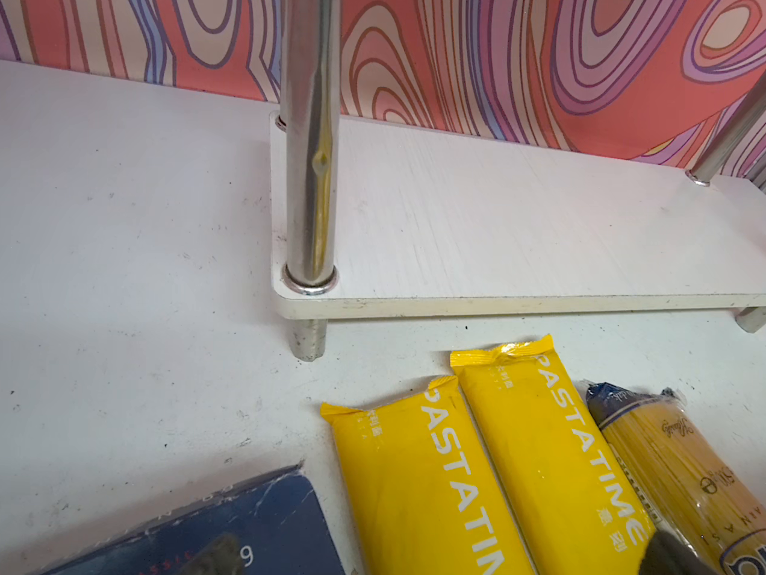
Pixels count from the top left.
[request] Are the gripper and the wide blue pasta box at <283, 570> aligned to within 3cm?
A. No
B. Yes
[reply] A.
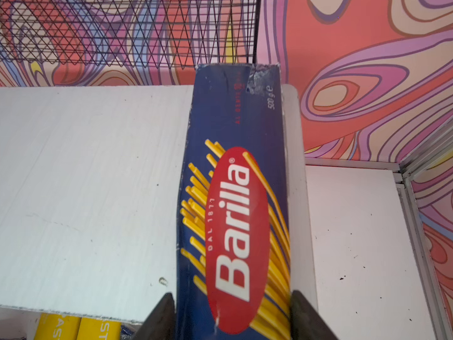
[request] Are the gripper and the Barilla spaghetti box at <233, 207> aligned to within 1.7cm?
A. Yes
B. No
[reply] B.
